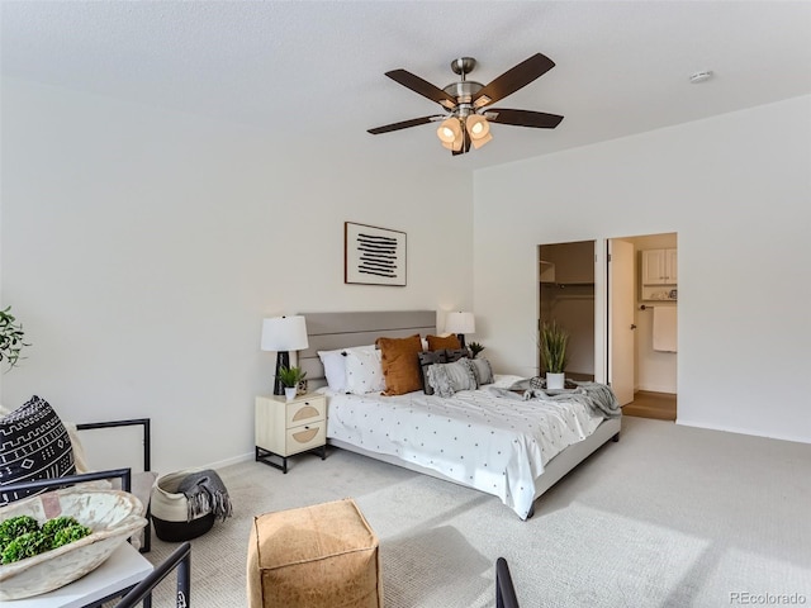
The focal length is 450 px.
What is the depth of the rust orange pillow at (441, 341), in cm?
464.1
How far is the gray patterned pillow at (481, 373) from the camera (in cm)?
424.6
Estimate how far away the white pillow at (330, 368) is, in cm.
397.1
